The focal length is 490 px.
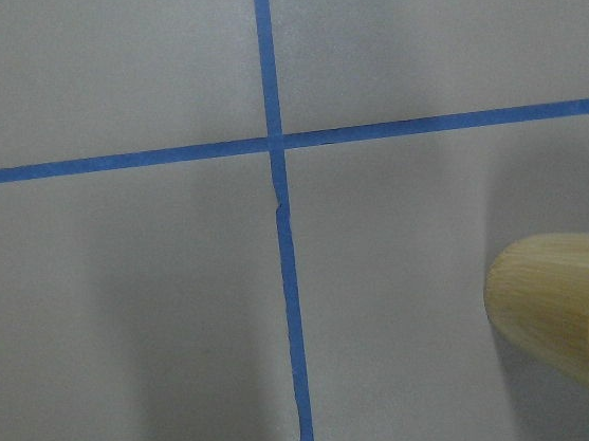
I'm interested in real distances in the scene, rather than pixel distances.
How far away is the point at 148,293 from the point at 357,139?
180 millimetres

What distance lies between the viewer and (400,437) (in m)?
0.331

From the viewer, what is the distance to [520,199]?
32.8 cm

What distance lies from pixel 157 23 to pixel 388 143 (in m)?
0.180

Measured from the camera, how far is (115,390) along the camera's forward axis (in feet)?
1.119

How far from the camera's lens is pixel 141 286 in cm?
34.1

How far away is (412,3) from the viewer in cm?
33.2

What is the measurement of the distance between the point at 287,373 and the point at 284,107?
183 mm

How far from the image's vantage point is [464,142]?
330 mm

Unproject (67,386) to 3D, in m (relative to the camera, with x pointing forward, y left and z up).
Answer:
(0.343, 0.161, -0.118)

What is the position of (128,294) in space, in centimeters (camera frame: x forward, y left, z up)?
(34.1, 11.6, -5.2)

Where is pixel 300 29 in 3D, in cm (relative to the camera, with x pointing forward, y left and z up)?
(33.6, -0.4, 13.1)

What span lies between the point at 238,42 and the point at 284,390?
242mm

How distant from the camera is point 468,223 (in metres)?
0.329

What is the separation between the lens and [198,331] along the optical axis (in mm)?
338

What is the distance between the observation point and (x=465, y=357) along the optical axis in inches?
12.95

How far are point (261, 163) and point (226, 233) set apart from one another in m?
0.054

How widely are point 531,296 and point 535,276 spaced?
11 mm
